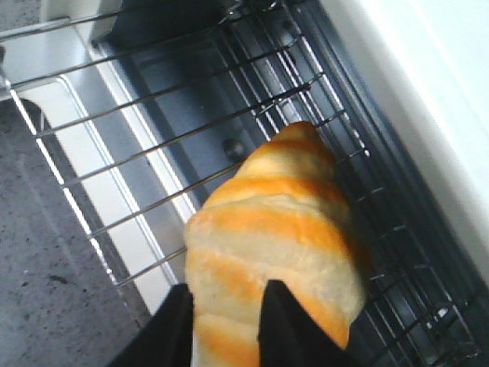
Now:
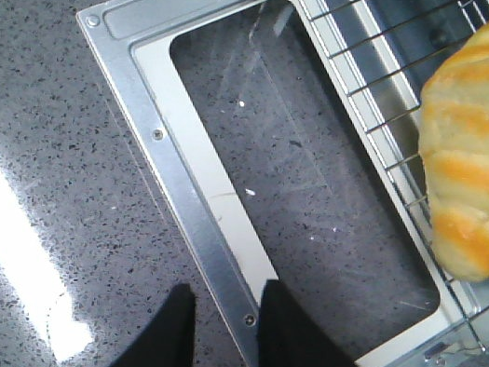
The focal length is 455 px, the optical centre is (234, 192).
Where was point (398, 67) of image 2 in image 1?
[180, 188]
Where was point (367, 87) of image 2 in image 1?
[141, 213]
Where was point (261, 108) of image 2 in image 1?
[8, 234]
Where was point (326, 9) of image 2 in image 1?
[85, 115]
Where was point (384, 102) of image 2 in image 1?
[163, 233]
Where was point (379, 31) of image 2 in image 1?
[156, 143]
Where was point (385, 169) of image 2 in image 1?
hidden
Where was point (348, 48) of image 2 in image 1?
[114, 165]
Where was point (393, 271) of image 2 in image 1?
out of view
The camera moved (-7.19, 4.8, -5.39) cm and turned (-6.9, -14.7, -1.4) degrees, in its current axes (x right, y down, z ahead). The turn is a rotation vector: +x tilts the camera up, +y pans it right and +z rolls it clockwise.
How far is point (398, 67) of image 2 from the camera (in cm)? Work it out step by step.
In image 1: (180, 188)
Lens distortion: small
Corrected for the turn = (180, 188) rotated by (6.9, 14.7, 1.4) degrees = (298, 133)
Disparity in x = 298 - 398 = -100 px
Pixels from centre = 298 - 234 = 64 px
Depth = (focal length * move right - pixels from centre * move ahead) / disparity = (455 * (-7.19) - 64 * (-5.39)) / (-100) = (-3271.45 - (-344.96)) / (-100) = -2926.49 / (-100) = 29.3 cm
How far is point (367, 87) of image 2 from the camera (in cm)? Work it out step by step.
In image 1: (141, 213)
Lens distortion: small
Corrected for the turn = (141, 213) rotated by (6.9, 14.7, 1.4) degrees = (259, 157)
Disparity in x = 259 - 367 = -108 px
Pixels from centre = 259 - 234 = 25 px
Depth = (focal length * move right - pixels from centre * move ahead) / disparity = (455 * (-7.19) - 25 * (-5.39)) / (-108) = (-3271.45 - (-134.75)) / (-108) = -3136.7 / (-108) = 29.0 cm
